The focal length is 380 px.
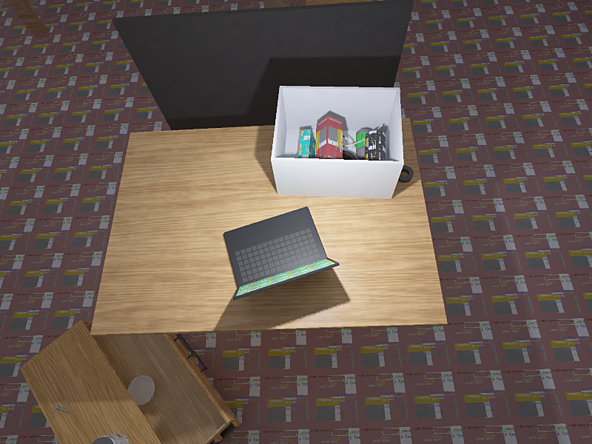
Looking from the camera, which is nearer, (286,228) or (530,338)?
(286,228)

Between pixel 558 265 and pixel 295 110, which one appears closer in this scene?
pixel 295 110

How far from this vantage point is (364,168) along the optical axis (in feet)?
3.875

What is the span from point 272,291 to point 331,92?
694mm

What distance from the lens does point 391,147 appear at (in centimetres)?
131.9

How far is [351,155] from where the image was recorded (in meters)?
1.369

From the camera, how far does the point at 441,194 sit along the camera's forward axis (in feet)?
7.829

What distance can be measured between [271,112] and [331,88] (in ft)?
2.264

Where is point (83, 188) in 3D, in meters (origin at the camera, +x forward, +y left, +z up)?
(2.546, 1.407, 0.223)

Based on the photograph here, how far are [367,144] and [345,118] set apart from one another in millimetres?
160

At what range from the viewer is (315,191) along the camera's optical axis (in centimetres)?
133.2

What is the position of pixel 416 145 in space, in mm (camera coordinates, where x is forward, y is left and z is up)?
(2549, -804, 509)

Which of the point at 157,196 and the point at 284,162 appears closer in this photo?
the point at 284,162

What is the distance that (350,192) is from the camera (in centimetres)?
132.4

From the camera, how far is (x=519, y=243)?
2.226 meters

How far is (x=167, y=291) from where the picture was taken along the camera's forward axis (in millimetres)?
1247

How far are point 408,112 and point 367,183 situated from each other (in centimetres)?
163.6
